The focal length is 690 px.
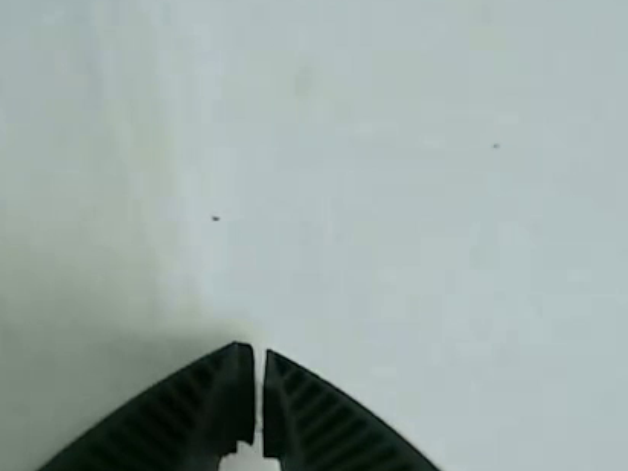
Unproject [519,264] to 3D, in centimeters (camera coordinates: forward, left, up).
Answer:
(13.8, -4.1, -0.6)

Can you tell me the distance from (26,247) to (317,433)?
0.190ft

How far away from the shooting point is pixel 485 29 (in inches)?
5.28

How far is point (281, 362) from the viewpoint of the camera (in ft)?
0.397

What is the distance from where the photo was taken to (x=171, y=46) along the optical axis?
119 millimetres

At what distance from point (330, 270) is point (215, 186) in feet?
0.087

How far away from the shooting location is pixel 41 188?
115 millimetres

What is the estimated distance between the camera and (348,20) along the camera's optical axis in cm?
12.7

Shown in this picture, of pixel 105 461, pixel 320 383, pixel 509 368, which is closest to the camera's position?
pixel 105 461

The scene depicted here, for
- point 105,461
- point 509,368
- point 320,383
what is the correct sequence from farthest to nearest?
point 509,368, point 320,383, point 105,461

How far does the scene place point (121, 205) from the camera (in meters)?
0.118

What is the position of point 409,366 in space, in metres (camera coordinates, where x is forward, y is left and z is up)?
(0.134, -0.019, -0.026)

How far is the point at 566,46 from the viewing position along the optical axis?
5.46 inches

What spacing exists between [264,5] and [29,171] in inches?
1.95

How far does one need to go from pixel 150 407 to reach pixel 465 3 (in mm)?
93

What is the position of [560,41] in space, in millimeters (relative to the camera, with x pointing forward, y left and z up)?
(138, -48, 38)

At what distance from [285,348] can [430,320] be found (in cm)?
2.9

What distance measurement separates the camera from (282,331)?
0.127 meters

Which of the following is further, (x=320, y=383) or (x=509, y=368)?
(x=509, y=368)

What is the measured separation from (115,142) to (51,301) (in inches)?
1.15

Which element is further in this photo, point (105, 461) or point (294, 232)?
point (294, 232)

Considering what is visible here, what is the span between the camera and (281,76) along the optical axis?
0.409ft
